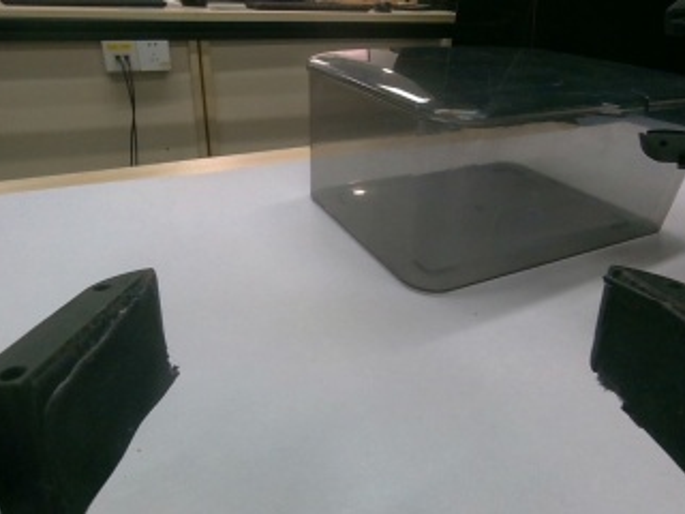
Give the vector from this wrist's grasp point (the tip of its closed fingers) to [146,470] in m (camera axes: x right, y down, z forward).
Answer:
(-0.076, 0.068, 0.048)

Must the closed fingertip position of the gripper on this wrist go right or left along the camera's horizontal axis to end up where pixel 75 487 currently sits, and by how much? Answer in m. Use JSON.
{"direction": "left", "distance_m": 0.044}

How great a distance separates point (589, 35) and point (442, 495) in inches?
57.08

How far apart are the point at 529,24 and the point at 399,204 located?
4.546ft

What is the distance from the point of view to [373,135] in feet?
0.860

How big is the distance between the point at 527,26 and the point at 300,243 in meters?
1.380

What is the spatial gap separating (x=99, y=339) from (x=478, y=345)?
19.1cm

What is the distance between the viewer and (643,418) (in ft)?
0.271

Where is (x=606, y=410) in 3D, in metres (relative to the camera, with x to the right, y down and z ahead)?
(0.111, 0.064, 0.196)

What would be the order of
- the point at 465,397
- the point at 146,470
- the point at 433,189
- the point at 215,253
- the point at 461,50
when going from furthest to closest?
the point at 461,50 → the point at 215,253 → the point at 433,189 → the point at 465,397 → the point at 146,470

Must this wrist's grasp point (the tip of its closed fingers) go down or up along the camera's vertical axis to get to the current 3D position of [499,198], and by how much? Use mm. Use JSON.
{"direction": "up", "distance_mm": 38}

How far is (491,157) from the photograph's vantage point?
0.228 m

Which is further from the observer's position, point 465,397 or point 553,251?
point 553,251

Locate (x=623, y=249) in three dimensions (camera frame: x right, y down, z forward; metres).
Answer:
(0.192, -0.005, 0.320)

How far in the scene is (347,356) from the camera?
0.216 m

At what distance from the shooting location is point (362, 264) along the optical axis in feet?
0.936

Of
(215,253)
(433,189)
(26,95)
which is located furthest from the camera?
(26,95)

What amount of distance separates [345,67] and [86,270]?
0.647ft

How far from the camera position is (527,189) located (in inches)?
9.92

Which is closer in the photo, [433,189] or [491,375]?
[491,375]

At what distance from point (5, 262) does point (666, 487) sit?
13.45 inches

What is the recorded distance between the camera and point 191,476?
0.161 m

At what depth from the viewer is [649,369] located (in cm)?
8.0

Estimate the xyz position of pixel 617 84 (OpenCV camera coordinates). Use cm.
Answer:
(16.2, -10.2, 27.5)

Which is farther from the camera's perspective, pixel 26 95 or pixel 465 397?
pixel 26 95

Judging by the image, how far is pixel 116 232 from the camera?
12.02 inches

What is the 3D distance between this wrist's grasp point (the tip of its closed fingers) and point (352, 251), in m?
0.185
